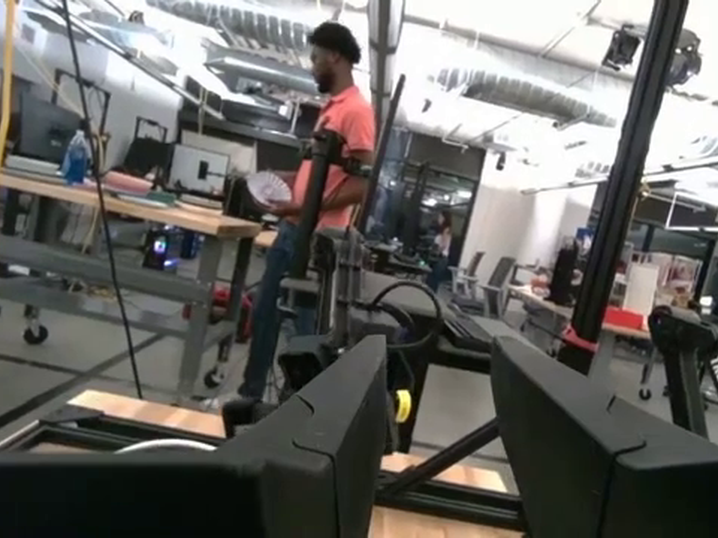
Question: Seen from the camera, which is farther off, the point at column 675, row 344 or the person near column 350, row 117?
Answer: the person near column 350, row 117

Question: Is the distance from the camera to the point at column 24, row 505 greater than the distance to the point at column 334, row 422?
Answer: no

